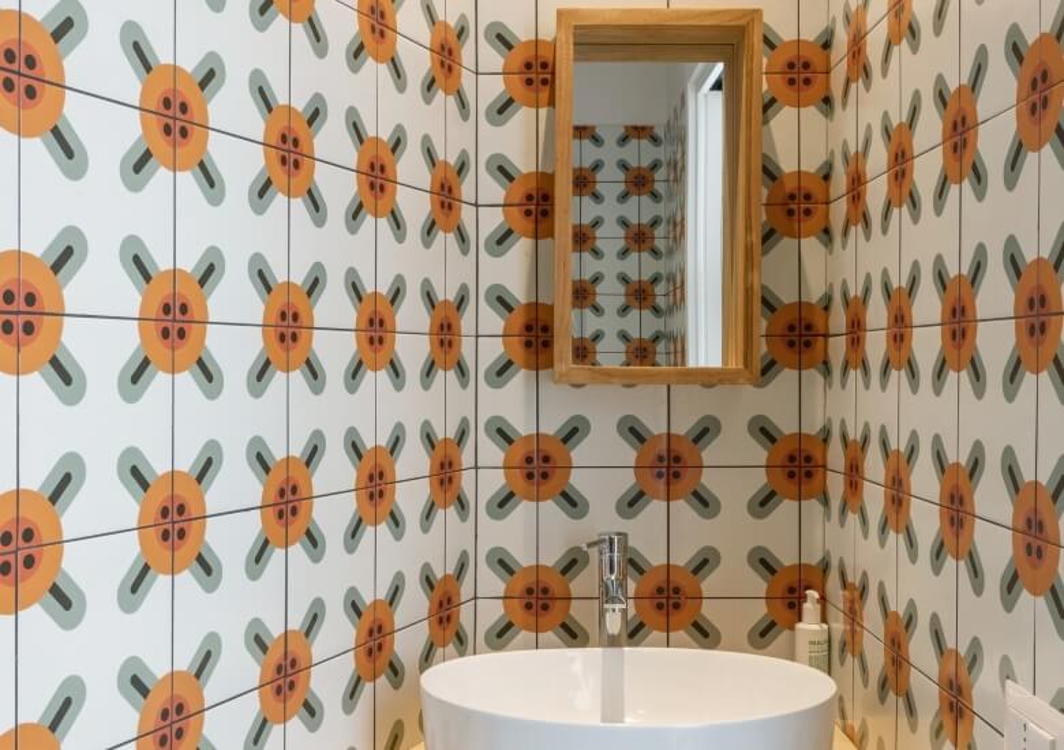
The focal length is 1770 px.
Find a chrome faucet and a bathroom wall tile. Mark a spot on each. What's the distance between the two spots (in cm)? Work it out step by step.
Chrome faucet: at (613, 588), depth ≈ 226.9 cm
Bathroom wall tile: at (92, 210), depth ≈ 177.7 cm
Difference in the image plane ≈ 69.9 cm
Depth difference = 226.9 - 177.7 = 49.2 cm
Distance = √(difference in the image plane² + depth difference²) = √(69.9² + 49.2²) = 85.5 cm
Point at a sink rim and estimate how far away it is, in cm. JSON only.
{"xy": [527, 655], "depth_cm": 227.1}
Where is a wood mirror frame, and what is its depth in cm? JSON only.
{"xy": [737, 172], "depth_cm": 235.4}
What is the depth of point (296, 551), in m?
2.042
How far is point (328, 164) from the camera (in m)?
2.097
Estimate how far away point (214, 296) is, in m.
1.921
